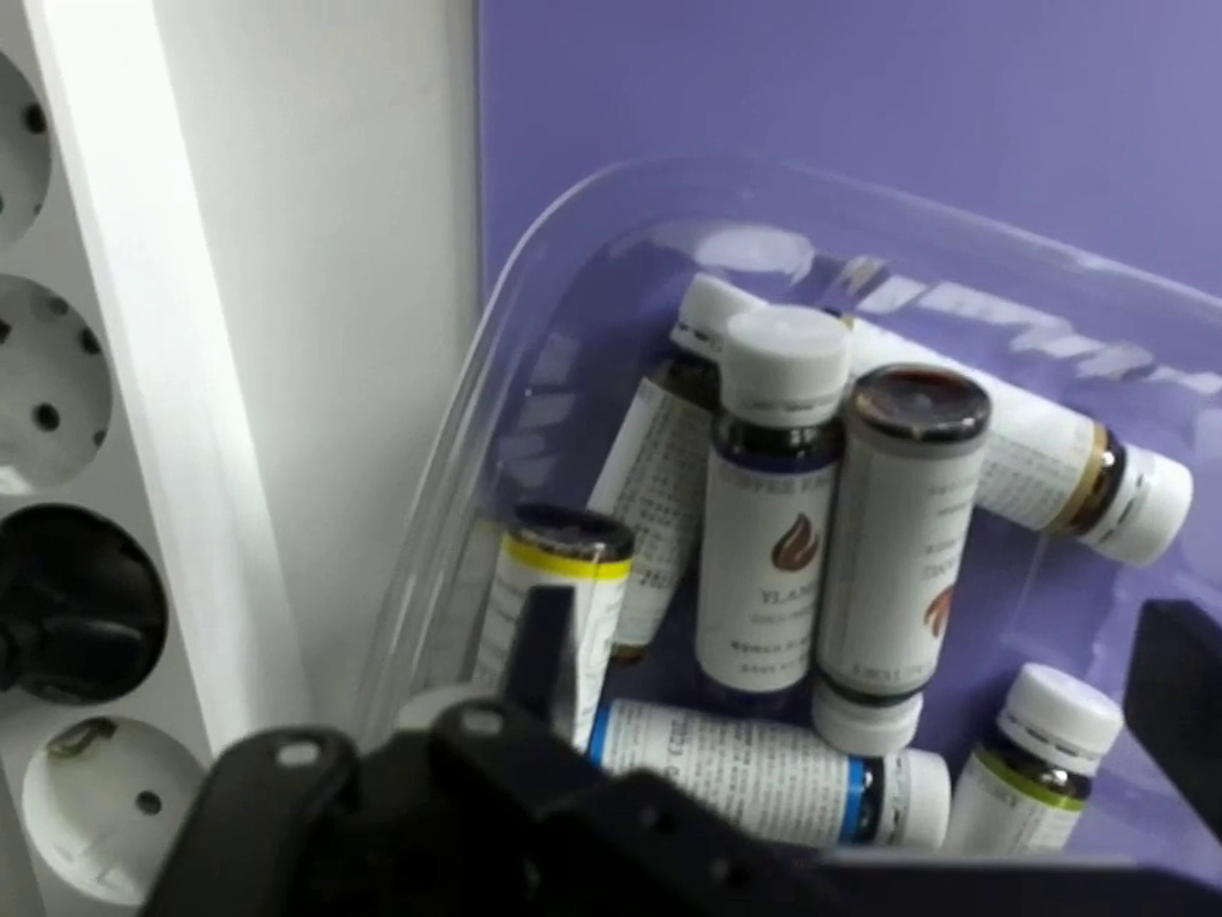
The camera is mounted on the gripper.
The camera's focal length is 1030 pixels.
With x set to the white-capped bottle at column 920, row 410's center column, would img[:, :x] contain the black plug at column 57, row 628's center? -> Yes
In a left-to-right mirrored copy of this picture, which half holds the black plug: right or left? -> Right
